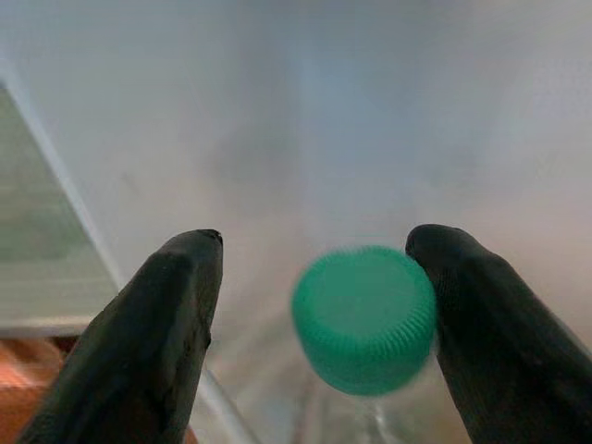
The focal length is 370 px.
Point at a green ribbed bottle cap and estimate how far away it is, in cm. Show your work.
Position in the image: (363, 317)
Endpoints: (355, 249), (376, 396)
Span in pixels = √((376 − 355)² + (396 − 249)²) = 148 px
Real span ≈ 3.3 cm
Distance from the camera = focal length × real span ÷ span in pixels = 370 × 3.3 ÷ 148 = 8.2 cm
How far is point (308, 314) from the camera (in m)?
0.08
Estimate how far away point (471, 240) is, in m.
0.08
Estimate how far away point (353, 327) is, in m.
0.08
